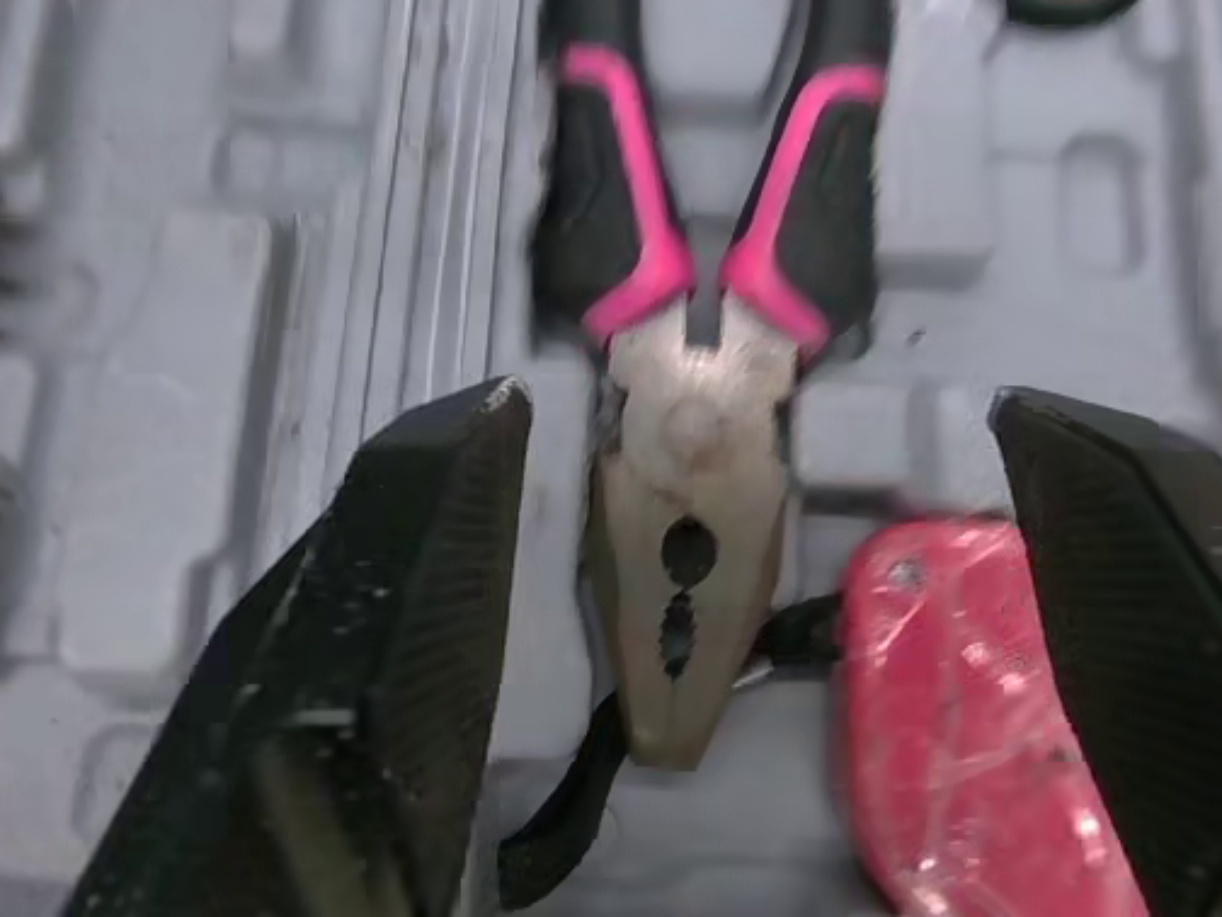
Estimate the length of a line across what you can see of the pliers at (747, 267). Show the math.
Actual size: about 5.0 cm
Edges: (533, 255), (874, 275)
Apparent size = sqrt((874 - 533)^2 + (275 - 255)^2) = 342 px
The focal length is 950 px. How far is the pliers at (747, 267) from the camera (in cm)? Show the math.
Depth = focal length * actual size / apparent size = 950 * 5.0 / 342 = 13.9 cm
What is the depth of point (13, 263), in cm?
13.7
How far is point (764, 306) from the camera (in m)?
0.14
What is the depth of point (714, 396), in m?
0.14
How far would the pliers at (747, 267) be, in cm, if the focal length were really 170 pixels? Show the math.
Depth = focal length * actual size / apparent size = 170 * 5.0 / 342 = 2.5 cm
